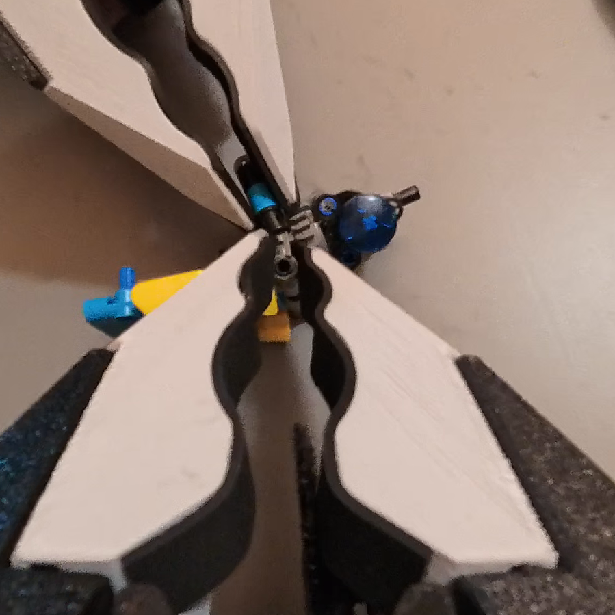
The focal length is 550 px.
Operator: Which of the point at x=279, y=439 and the point at x=178, y=139 is the camera farther from?
Robot: The point at x=279, y=439.
Operator: Could you work out the distance between the point at x=547, y=440 and the point at x=314, y=503?
Robot: About 0.098m.
Operator: Determine the distance from the point at x=178, y=139 to the point at x=354, y=291.
Robot: About 0.065m.
Operator: Is the point at x=314, y=503 located more distant from the camera compared to the point at x=538, y=94?
Robot: Nope.
Operator: Of the point at x=354, y=291 and the point at x=352, y=178, which is a longer way from the camera?
Robot: The point at x=352, y=178.
Operator: Distance of the point at x=547, y=440 from the lens?
Robot: About 0.080m.
Operator: Say how far the point at x=279, y=439 is from the point at x=352, y=178.
Robot: About 0.094m.
